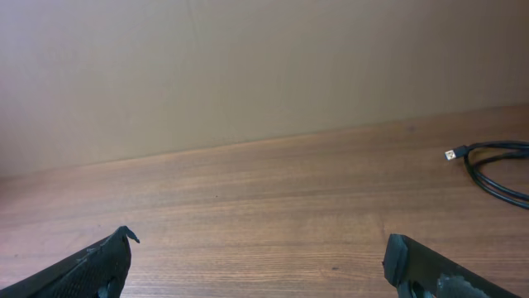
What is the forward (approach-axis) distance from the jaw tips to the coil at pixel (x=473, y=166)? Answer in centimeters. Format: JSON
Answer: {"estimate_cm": 27.4}
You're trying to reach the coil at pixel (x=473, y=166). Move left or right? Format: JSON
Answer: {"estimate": "right"}
